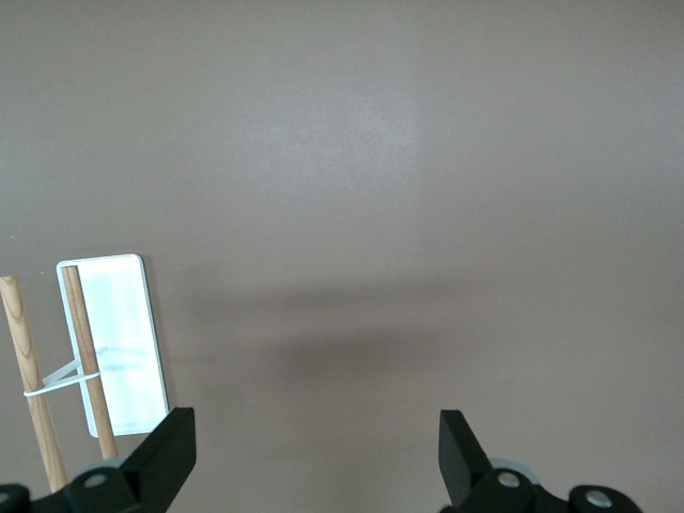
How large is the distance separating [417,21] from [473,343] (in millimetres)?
404

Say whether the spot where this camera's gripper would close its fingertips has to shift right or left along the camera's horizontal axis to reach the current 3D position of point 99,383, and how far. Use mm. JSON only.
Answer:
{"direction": "left", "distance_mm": 259}

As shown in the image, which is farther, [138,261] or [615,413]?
[615,413]

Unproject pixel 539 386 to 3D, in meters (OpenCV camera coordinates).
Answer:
(0.261, 0.168, 0.554)

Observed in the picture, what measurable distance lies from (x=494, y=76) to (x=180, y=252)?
0.443m

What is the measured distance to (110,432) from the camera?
1.518 feet

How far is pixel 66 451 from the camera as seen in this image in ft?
1.837

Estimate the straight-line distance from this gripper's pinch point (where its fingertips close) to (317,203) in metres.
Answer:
0.377

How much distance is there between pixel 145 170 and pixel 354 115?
0.265m

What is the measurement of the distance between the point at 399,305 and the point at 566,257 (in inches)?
8.82

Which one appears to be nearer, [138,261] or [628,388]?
[138,261]

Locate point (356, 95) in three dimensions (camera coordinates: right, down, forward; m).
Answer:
(0.013, -0.199, 0.498)

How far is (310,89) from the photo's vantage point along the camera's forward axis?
0.496m

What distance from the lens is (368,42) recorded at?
0.489 m

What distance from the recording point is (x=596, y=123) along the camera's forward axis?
50.5cm

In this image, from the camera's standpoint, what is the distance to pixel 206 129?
501mm

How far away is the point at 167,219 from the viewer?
0.517 meters

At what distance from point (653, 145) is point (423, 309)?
1.146ft

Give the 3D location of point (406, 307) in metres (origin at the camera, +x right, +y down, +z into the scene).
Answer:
(0.079, 0.060, 0.536)

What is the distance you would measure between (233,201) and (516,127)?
0.360 meters

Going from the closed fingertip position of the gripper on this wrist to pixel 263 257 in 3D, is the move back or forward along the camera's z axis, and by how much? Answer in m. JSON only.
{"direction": "forward", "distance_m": 0.360}

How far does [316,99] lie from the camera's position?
19.60 inches

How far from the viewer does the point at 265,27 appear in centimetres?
48.5

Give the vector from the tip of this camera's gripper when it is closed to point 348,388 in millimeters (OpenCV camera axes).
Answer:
(15, 107, 387)

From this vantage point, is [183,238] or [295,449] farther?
[295,449]
